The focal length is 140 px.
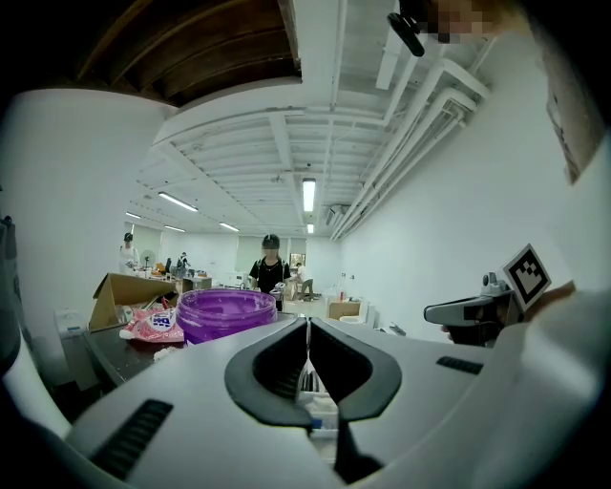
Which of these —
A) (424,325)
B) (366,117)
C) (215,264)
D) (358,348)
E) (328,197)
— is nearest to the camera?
(358,348)

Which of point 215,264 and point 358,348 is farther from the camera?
point 215,264

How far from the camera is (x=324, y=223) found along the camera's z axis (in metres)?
4.390

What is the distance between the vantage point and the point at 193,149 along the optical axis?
1571mm

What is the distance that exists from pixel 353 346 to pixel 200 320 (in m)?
0.175

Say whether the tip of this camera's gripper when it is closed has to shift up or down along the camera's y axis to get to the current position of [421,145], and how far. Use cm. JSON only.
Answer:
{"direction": "up", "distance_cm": 110.5}

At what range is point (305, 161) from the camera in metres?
2.004

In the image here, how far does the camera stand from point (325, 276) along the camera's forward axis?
484.0 cm

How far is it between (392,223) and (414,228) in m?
0.557

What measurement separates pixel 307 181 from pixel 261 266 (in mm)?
1329

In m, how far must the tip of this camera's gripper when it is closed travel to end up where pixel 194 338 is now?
0.163

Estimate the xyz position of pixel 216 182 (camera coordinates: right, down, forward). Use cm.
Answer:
(-181.6, -132.2, 256.5)

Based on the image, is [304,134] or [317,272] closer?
[304,134]

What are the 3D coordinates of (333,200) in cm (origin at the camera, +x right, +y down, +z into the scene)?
(67.7, -107.0, 317.2)

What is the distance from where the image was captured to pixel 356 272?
3609 millimetres

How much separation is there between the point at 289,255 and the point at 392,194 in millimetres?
3633

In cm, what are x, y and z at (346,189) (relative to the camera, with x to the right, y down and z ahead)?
(83.8, -114.4, 270.2)

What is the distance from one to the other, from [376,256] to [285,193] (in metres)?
2.294

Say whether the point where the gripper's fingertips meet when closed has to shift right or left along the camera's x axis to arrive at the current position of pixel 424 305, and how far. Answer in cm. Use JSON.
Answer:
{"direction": "right", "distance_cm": 125.7}

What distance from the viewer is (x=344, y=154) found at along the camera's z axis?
1764mm

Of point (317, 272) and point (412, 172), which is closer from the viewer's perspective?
point (412, 172)

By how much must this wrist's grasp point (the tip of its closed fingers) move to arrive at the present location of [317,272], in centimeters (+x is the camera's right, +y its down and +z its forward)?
(44.7, 84.0, 474.4)

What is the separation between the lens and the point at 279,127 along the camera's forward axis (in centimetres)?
123.4

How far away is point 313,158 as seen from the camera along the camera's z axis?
6.251ft

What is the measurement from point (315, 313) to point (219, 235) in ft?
12.496

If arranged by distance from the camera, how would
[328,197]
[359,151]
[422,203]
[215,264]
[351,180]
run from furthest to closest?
[215,264], [328,197], [351,180], [359,151], [422,203]

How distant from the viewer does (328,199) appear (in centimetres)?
316.1
